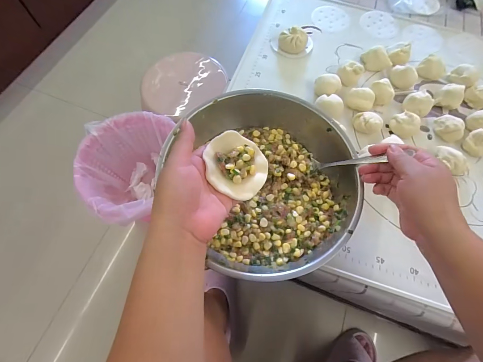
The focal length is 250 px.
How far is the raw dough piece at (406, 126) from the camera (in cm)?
44.4
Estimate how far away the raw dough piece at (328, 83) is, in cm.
47.1
